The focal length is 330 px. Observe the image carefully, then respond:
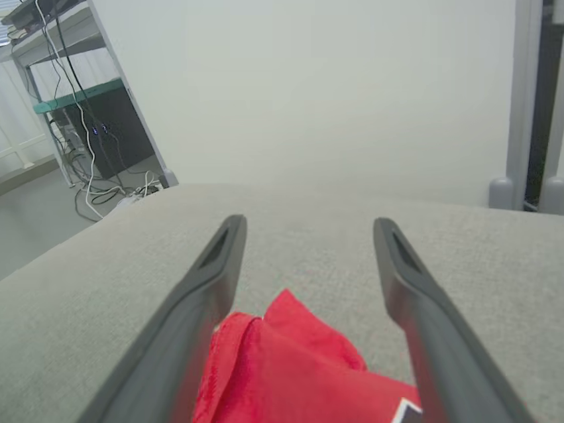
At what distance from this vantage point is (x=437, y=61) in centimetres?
54.9

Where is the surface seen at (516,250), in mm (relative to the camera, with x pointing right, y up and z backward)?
(173, -28, -218)

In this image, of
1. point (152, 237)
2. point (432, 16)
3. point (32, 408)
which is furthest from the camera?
point (432, 16)

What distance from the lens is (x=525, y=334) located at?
0.157 meters

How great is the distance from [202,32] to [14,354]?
769 mm

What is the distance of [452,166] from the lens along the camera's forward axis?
0.622m

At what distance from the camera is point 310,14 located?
64.0cm

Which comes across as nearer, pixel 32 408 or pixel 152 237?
pixel 32 408

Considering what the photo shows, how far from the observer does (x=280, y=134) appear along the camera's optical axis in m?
0.843

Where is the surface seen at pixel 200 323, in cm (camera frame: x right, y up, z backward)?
(-1.8, -2.5, -7.2)

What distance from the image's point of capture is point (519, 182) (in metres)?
0.568

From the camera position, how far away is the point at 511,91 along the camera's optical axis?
1.658ft

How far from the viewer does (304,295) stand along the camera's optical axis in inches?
9.32

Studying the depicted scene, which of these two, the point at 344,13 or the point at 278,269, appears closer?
the point at 278,269

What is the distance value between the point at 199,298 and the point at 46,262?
471mm

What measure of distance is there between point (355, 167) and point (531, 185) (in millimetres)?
362

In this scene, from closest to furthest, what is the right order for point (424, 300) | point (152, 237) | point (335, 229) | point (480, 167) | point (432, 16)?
point (424, 300)
point (335, 229)
point (152, 237)
point (432, 16)
point (480, 167)

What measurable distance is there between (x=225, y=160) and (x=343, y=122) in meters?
0.434

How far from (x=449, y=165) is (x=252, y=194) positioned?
41.7 centimetres

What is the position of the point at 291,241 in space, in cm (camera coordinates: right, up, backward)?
(0.9, -2.8, -31.6)

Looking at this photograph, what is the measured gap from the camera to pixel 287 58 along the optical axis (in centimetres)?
71.9

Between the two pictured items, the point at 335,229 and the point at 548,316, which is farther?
the point at 335,229

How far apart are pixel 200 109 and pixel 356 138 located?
0.483m
